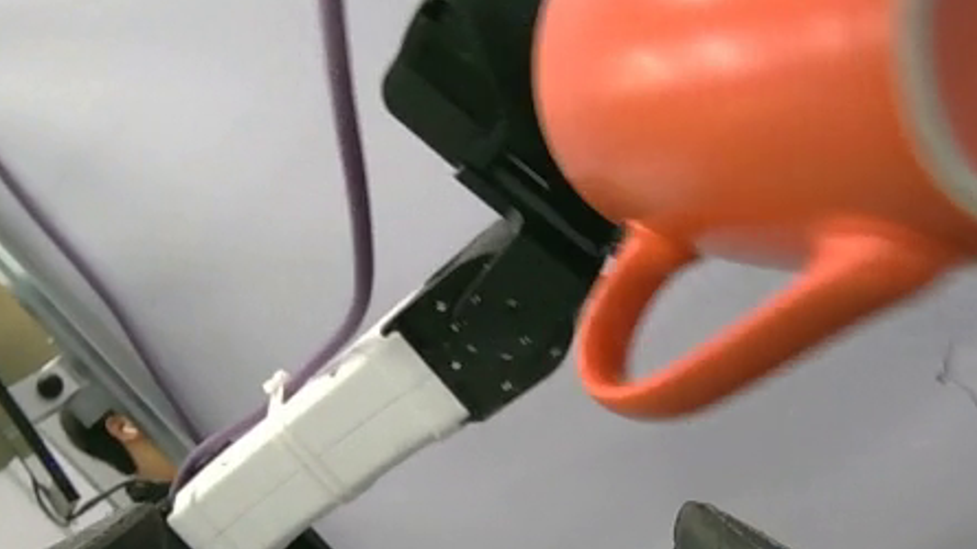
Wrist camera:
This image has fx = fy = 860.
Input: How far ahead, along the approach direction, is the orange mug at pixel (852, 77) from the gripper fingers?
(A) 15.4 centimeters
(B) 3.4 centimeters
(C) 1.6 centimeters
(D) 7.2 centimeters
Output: C
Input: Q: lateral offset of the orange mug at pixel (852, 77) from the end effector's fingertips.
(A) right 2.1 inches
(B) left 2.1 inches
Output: A
